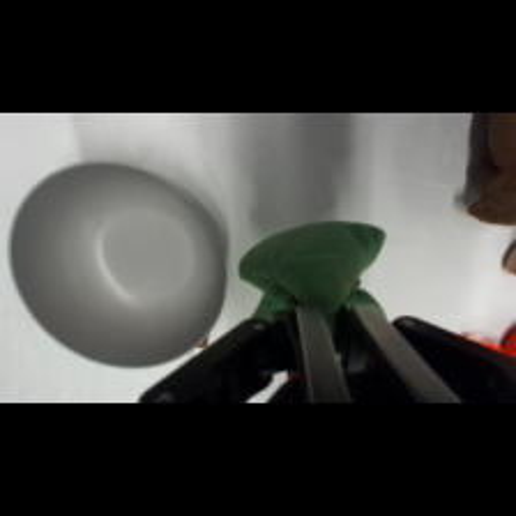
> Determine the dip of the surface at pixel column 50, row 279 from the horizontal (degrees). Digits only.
67
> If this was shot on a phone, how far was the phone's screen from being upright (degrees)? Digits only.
75
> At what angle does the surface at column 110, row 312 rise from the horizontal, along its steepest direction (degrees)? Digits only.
58
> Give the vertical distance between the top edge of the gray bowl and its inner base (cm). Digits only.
5.8
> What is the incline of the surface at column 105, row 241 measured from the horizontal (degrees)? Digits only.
10
